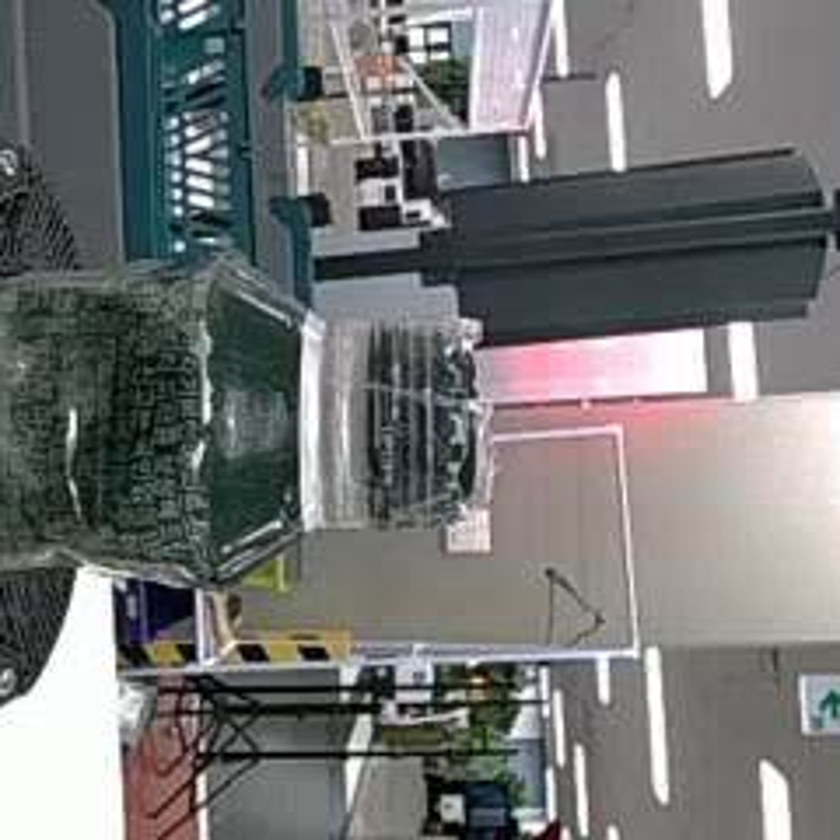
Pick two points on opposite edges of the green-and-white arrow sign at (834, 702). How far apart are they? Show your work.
Actual size ≈ 23.6 cm
Edge pixels: (834, 673), (834, 736)
Apparent size = 736 − 673 = 63 px
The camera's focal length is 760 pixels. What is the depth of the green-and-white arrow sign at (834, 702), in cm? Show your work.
Depth = focal length × actual size / apparent size = 760 × 23.6 / 63 = 284.7 cm
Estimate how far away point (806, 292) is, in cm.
149.3
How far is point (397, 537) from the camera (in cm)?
223.1
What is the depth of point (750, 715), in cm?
346.2
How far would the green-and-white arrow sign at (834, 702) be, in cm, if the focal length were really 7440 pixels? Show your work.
Depth = focal length × actual size / apparent size = 7440 × 23.6 / 63 = 2787.0 cm
